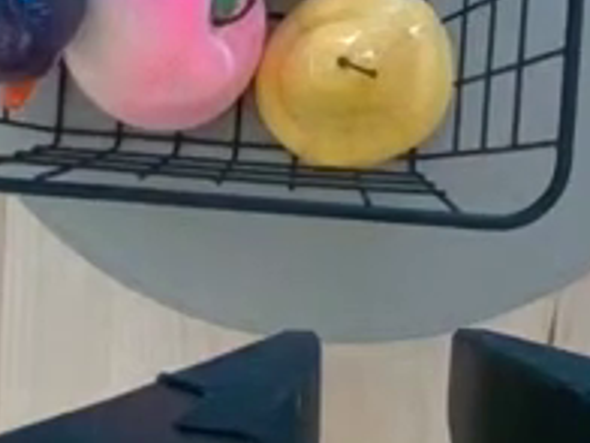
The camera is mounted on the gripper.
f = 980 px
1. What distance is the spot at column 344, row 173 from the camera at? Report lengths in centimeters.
About 41.6cm.
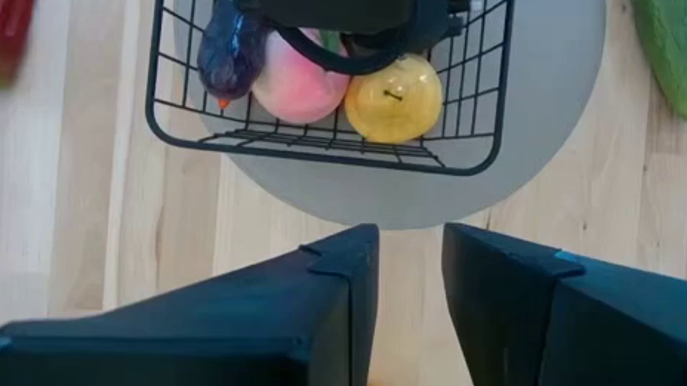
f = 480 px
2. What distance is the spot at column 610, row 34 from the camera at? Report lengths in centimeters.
About 40.6cm.
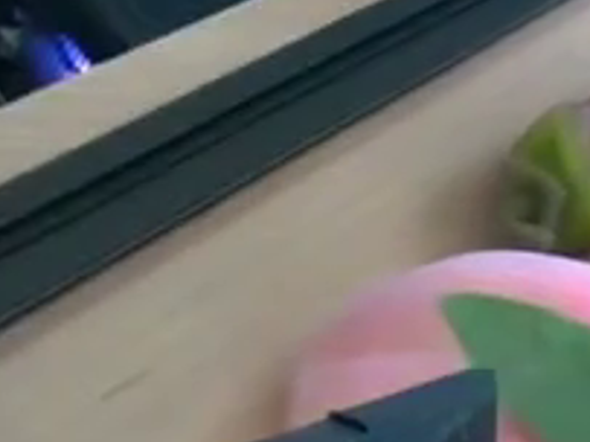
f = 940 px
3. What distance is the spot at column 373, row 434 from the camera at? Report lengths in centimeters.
About 7.3cm.
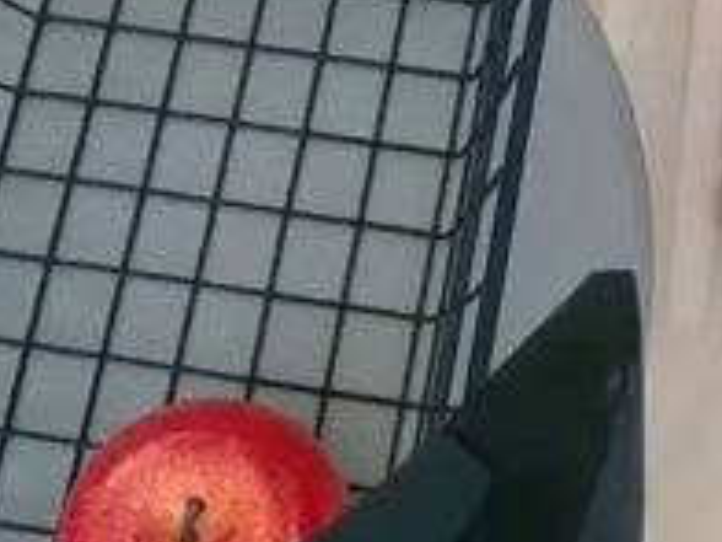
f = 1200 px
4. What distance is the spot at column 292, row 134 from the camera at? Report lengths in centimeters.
About 42.9cm.
